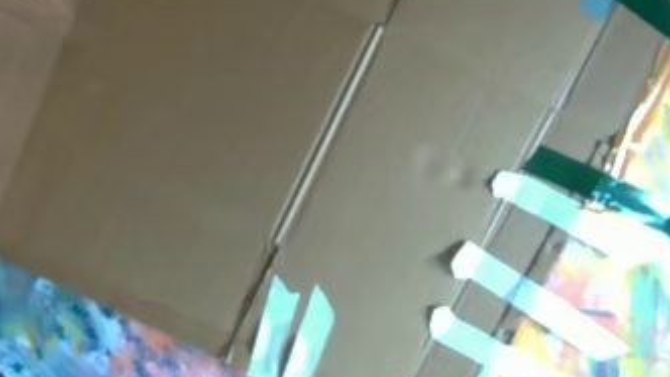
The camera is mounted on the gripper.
In camera coordinates, the surface at (148, 172) has a depth of one thousand thirty millimetres.
The camera sees the surface at (67, 323) at a depth of one thousand sixty millimetres.
The distance from the camera to the surface at (580, 178) is one thousand one hundred ten millimetres.
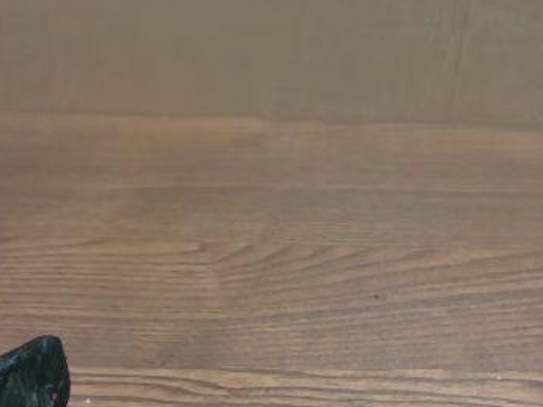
In camera coordinates, the surface at (400, 373) has a depth of two hundred ninety-eight millimetres.
The camera sees the surface at (32, 291) at a depth of three hundred seventy millimetres.
The distance from the camera to the surface at (540, 150) is five hundred thirty-seven millimetres.
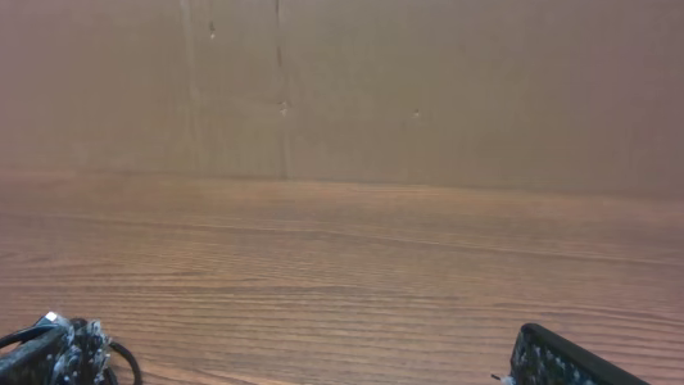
In camera coordinates, the surface at (66, 48) has a depth of six hundred seventeen millimetres.
The camera sees the surface at (175, 249) at a depth of four hundred seventy-one millimetres.
The distance from the camera to the surface at (676, 86) is five hundred forty-one millimetres.
